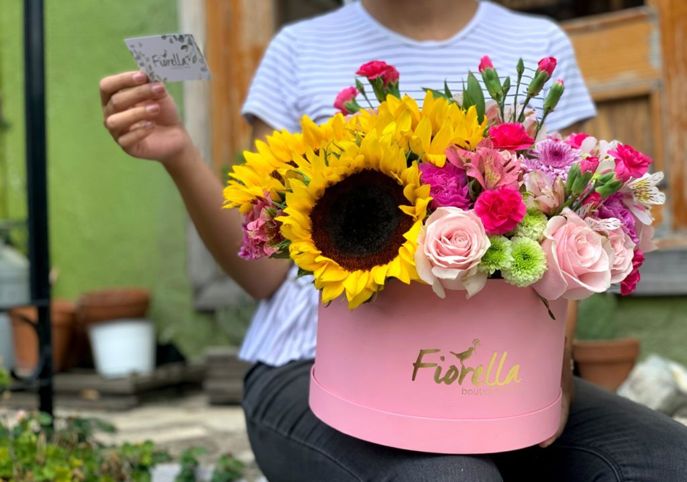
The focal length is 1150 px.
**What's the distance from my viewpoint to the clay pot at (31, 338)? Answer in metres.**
2.786 metres

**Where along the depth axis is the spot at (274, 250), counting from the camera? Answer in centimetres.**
116.9 centimetres

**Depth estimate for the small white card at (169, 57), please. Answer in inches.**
50.6 inches

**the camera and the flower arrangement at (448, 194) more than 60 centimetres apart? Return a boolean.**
true

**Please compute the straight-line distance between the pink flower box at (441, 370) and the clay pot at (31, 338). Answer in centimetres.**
185.3 centimetres

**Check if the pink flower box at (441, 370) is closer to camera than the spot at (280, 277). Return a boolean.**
true

